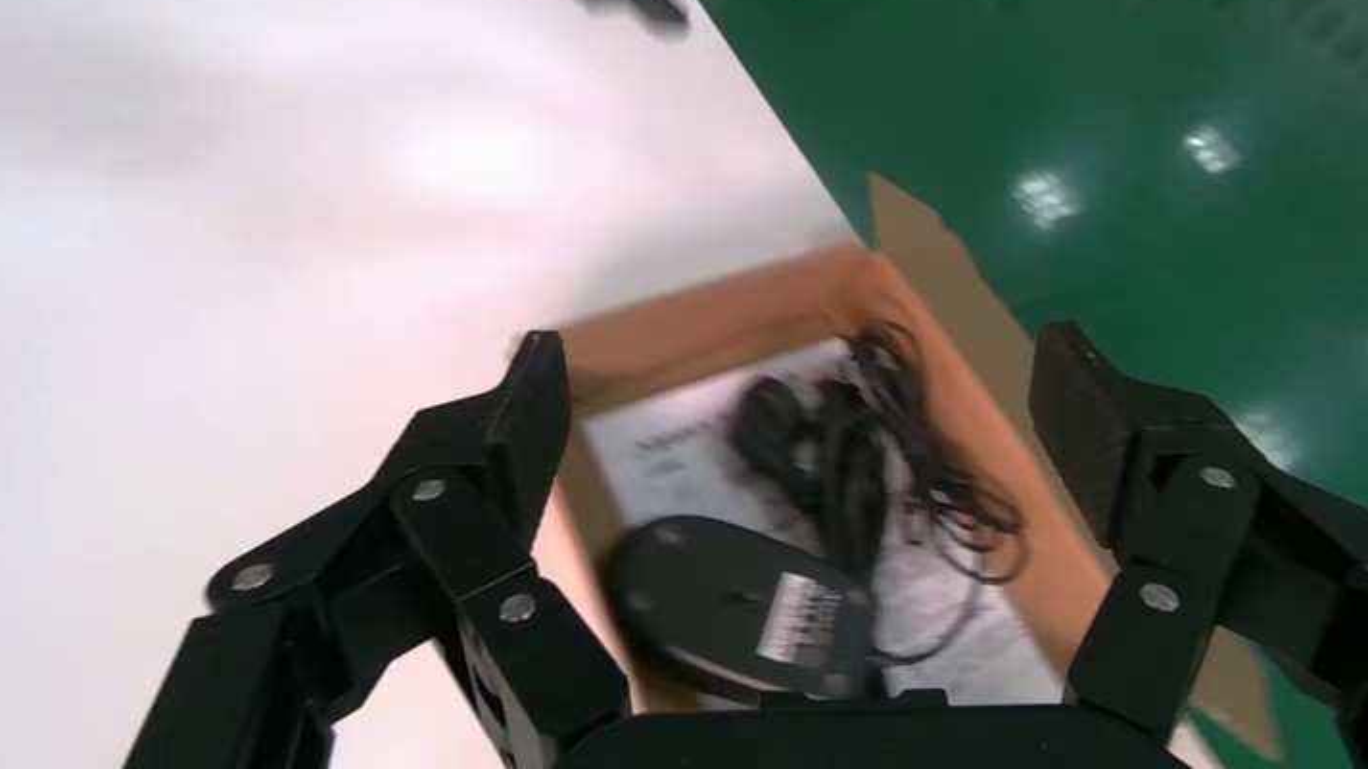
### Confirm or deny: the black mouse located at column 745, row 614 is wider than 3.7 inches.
no

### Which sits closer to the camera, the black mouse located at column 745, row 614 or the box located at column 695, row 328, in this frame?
It looks like the black mouse is nearer.

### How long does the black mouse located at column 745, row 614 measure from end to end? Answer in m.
Maybe 0.103 meters.

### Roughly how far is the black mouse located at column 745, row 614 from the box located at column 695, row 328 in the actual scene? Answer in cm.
Best guess: 12.6 centimeters.

